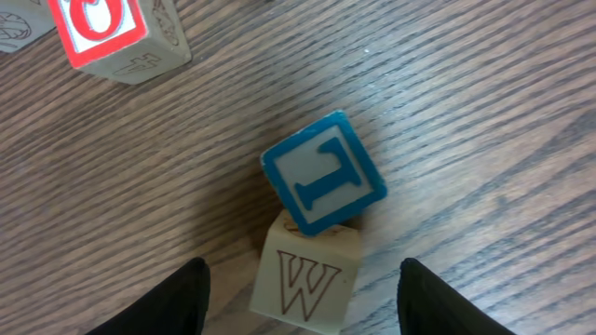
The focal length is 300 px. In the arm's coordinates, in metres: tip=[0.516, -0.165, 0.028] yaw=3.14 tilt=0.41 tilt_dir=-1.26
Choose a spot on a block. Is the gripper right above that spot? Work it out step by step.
Block: at (326, 180)
Spot straight below the gripper: (296, 275)
Offset right in the picture: about 0.010 m
Offset up in the picture: about 0.030 m
Picture right, in the arm's axes = (cos(yaw), sin(yaw)) = (cos(3.14), sin(3.14)) = (-1.000, 0.002)
Picture up, in the arm's axes = (-sin(yaw), cos(yaw)) = (-0.002, -1.000)
Move = offset right * picture right + offset up * picture up = 0.010 * (-1.000, 0.002) + 0.030 * (-0.002, -1.000) = (-0.010, -0.030) m
Target = tip + move = (0.516, -0.165) + (-0.010, -0.030) = (0.506, -0.195) m
Length of the move = sqrt((-0.010)^2 + (-0.030)^2) = 0.032 m
Lined up (within 0.02 m)? 0.032 >= 0.02, so no
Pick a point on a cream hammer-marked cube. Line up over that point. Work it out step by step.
Cream hammer-marked cube: at (123, 37)
Spot straight below the gripper: (296, 275)
Offset right in the picture: about -0.055 m
Offset up in the picture: about 0.074 m
Picture right, in the arm's axes = (cos(yaw), sin(yaw)) = (cos(3.14), sin(3.14)) = (-1.000, 0.002)
Picture up, in the arm's axes = (-sin(yaw), cos(yaw)) = (-0.002, -1.000)
Move = offset right * picture right + offset up * picture up = -0.055 * (-1.000, 0.002) + 0.074 * (-0.002, -1.000) = (0.055, -0.074) m
Target = tip + move = (0.516, -0.165) + (0.055, -0.074) = (0.571, -0.239) m
Length of the move = sqrt(0.055^2 + (-0.074)^2) = 0.092 m
Lined up already (within 0.02 m)? 0.092 >= 0.02, so no
